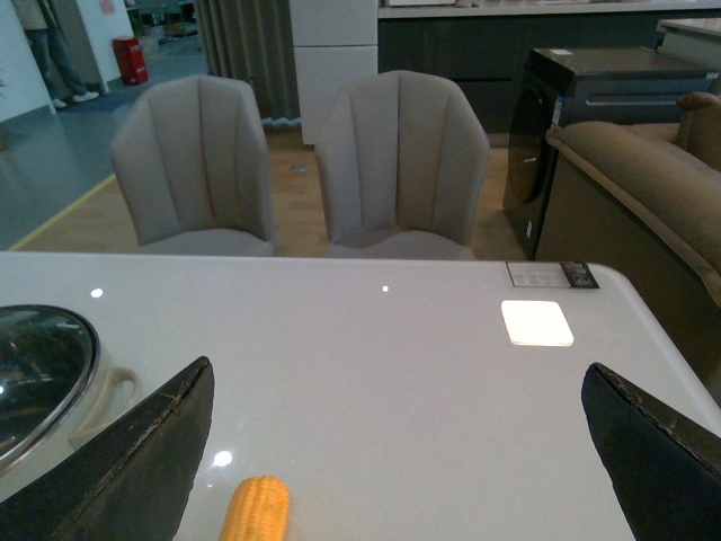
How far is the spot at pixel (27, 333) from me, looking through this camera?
Roughly 44.4 cm
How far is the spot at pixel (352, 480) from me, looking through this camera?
Roughly 44.1 cm
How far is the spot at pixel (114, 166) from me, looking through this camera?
Roughly 128.4 cm
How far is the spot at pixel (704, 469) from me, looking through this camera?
Roughly 6.9 cm
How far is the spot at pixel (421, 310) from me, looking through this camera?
Roughly 68.2 cm
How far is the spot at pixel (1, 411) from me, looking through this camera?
Roughly 43.6 cm
